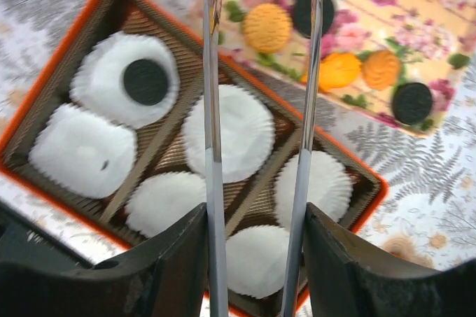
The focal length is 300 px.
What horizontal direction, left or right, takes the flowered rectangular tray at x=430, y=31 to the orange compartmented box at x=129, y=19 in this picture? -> Left.
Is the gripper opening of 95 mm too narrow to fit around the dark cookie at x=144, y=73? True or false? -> False.
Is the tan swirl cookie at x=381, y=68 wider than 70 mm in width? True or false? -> False.
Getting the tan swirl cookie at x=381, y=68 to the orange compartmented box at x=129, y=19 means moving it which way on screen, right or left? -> Left.
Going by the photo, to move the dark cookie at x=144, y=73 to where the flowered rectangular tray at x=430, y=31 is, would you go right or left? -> Right.
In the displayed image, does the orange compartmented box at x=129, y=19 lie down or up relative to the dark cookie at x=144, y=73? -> Up.
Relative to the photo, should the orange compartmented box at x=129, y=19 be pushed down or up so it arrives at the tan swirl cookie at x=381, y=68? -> Down.
